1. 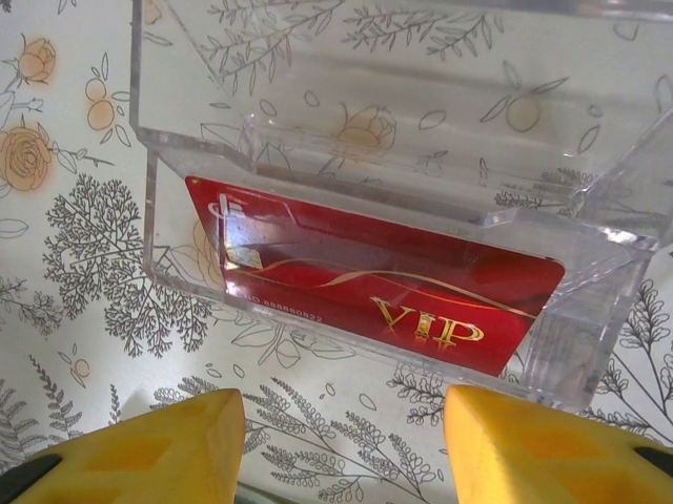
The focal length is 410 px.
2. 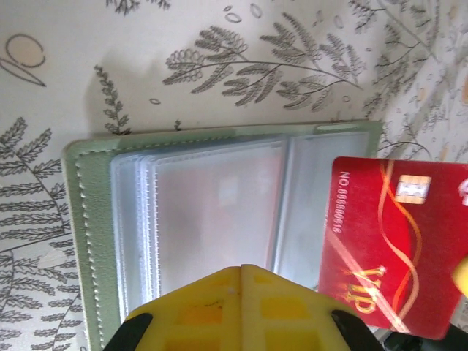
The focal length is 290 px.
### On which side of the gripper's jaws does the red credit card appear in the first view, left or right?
right

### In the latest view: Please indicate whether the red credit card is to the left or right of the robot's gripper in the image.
right

